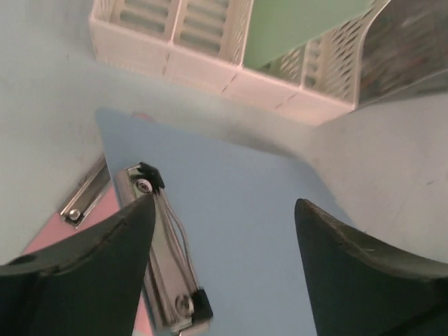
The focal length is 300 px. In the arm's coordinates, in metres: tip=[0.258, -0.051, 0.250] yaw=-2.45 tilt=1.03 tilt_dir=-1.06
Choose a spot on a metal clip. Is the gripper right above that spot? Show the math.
Metal clip: at (82, 201)
Going straight down, the gripper lands at: (169, 205)
Gap right in the picture ~ -0.102 m
Gap up in the picture ~ 0.005 m
Picture right, in the arm's axes = (cos(yaw), sin(yaw)) = (cos(-2.45), sin(-2.45)) = (-0.770, -0.638)
Picture up, in the arm's axes = (-sin(yaw), cos(yaw)) = (0.638, -0.770)
Move = gap right * picture right + gap up * picture up = -0.102 * (-0.770, -0.638) + 0.005 * (0.638, -0.770) = (0.082, 0.061) m
New position = tip + move = (0.258, -0.051) + (0.082, 0.061) = (0.340, 0.010) m
Length of the move = sqrt(0.082**2 + 0.061**2) = 0.102 m
Lined up (within 0.02 m)? 0.102 >= 0.02, so no
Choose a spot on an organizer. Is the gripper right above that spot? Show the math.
Organizer: at (155, 41)
Going straight down, the gripper lands at: (169, 205)
Gap right in the picture ~ -0.028 m
Gap up in the picture ~ 0.171 m
Picture right, in the arm's axes = (cos(yaw), sin(yaw)) = (cos(-2.45), sin(-2.45)) = (-0.770, -0.638)
Picture up, in the arm's axes = (-sin(yaw), cos(yaw)) = (0.638, -0.770)
Move = gap right * picture right + gap up * picture up = -0.028 * (-0.770, -0.638) + 0.171 * (0.638, -0.770) = (0.131, -0.114) m
New position = tip + move = (0.258, -0.051) + (0.131, -0.114) = (0.389, -0.165) m
Length of the move = sqrt(0.131**2 + (-0.114)**2) = 0.174 m
Lined up (within 0.02 m)? 0.174 >= 0.02, so no
